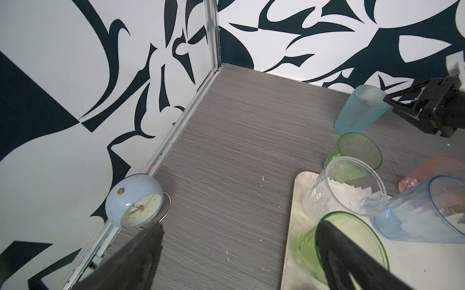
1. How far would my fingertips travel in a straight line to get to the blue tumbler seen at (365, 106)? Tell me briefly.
0.405 m.
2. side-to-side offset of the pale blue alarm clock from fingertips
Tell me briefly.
From here, 0.168 m left.
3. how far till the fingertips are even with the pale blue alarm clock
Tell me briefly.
Something like 0.134 m.
